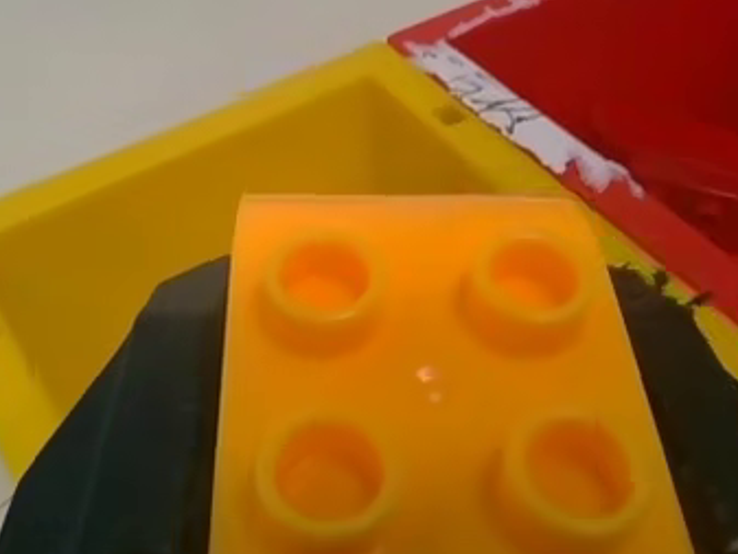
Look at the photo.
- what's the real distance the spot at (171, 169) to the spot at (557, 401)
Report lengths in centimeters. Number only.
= 13.2
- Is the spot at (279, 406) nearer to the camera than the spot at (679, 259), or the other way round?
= spot at (279, 406)
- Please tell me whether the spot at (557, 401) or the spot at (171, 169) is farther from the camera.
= spot at (171, 169)
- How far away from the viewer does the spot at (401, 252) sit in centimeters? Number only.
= 7.4
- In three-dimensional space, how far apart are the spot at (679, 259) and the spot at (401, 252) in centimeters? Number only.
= 10.1
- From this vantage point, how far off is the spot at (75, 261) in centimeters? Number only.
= 18.3
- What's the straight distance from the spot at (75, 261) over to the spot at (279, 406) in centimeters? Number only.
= 13.1
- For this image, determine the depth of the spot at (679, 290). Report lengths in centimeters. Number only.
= 15.6
